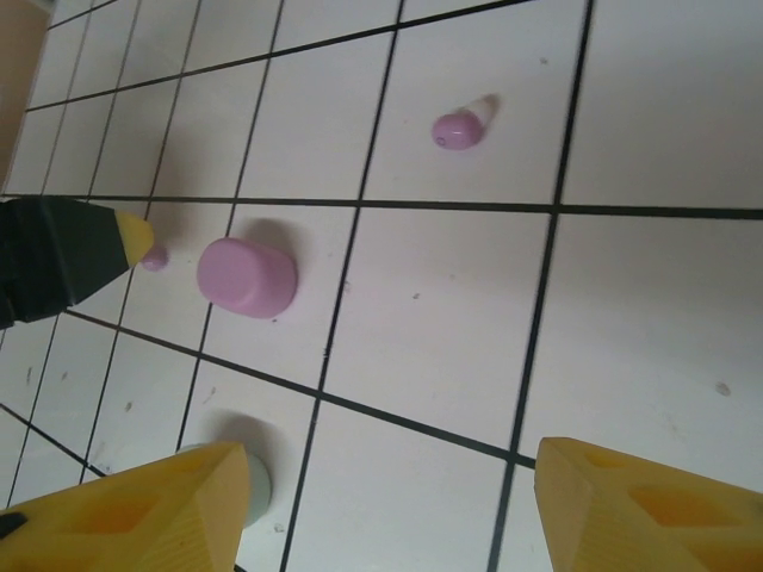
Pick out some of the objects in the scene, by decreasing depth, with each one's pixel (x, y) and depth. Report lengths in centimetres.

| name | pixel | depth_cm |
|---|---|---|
| pink plastic cup | [236, 275] | 24.5 |
| black and yellow object | [56, 253] | 24.3 |
| small pink bead | [463, 129] | 20.7 |

